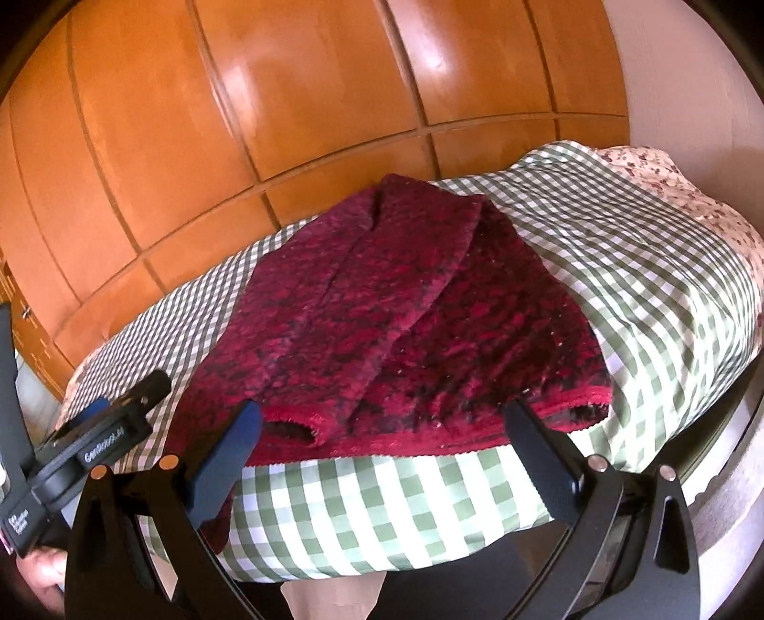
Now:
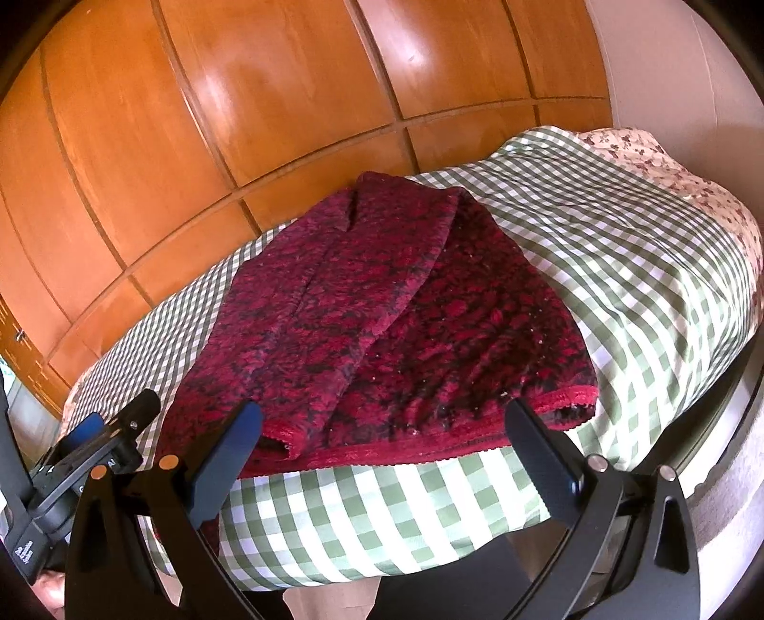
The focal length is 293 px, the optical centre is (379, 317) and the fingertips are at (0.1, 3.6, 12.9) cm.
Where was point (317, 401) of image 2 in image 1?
[347, 389]
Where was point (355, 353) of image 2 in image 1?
[384, 345]
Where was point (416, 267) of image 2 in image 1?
[442, 268]
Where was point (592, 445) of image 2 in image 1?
[603, 447]
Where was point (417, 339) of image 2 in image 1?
[440, 337]
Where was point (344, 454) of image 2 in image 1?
[368, 443]
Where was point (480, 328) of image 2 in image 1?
[502, 329]
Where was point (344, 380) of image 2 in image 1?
[373, 370]
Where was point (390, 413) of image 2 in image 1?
[415, 405]
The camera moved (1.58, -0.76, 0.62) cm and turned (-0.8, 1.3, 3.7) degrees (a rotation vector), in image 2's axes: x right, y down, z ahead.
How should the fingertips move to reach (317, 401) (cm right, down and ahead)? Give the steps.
Match in image 1: (347, 389)
Lens distortion: too large to triangulate
Depth ≈ 16.2 cm
Right of the camera ≈ -3.6 cm
Down from the camera ≈ 4.9 cm
From the fingertips = (right, down, depth) - fingertips = (-3.6, 4.9, 16.2) - (0.1, 3.6, 12.9) = (-3.7, 1.3, 3.3) cm
Between the fingers? no
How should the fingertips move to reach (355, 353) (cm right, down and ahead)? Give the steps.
Match in image 1: (384, 345)
Lens distortion: small
Without the rotation = (384, 345) rotated by (0.8, -1.3, -3.7) degrees = (379, 341)
Shift in x = 379 - 355 = 24 px
Pixels from centre = 379 - 379 = 0 px
Depth = (focal length · move right - pixels from centre · move ahead) / shift = (293 · 1.58 - 0 · 0.62) / 24 = (462.94 - 0) / 24 = 462.94 / 24 = 19.3 cm
Right of the camera = (x - centre x) · depth / focal length = (355 - 379) · 19.3 / 293 = -1.6 cm
Down from the camera = (y - centre y) · depth / focal length = (353 - 317) · 19.3 / 293 = 2.4 cm
From the fingertips = (right, down, depth) - fingertips = (-1.6, 2.4, 19.3) - (0.1, 3.6, 12.9) = (-1.7, -1.2, 6.4) cm
Between the fingers? no
